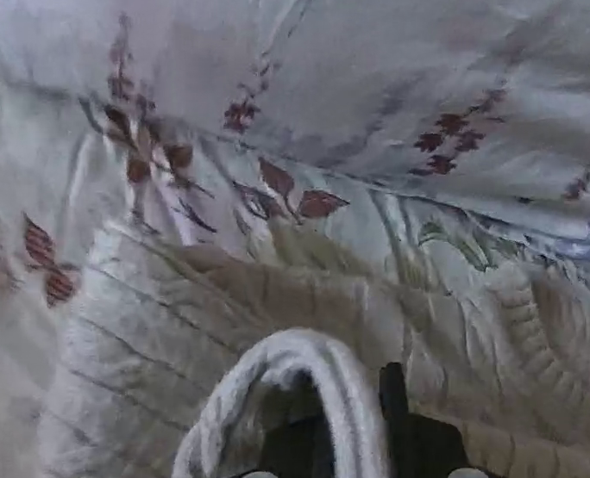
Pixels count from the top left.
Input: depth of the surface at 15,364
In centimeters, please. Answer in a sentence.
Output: The depth is 11.8 cm.
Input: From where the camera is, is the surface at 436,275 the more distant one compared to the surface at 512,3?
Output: Yes
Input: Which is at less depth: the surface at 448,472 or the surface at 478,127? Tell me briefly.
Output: Closer: the surface at 448,472
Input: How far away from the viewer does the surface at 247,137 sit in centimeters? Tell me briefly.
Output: Roughly 17.1 cm.
